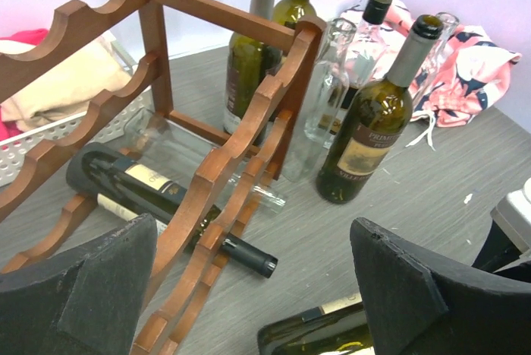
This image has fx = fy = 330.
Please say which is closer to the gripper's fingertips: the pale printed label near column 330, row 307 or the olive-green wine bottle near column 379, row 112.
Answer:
The pale printed label
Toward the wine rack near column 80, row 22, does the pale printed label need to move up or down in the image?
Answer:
Up
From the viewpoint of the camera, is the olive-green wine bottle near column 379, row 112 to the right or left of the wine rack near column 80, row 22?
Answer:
Right
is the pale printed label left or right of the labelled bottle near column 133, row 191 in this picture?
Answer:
Right
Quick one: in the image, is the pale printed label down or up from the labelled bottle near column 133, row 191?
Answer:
Down
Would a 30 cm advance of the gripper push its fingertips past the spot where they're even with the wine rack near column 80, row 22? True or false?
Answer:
True
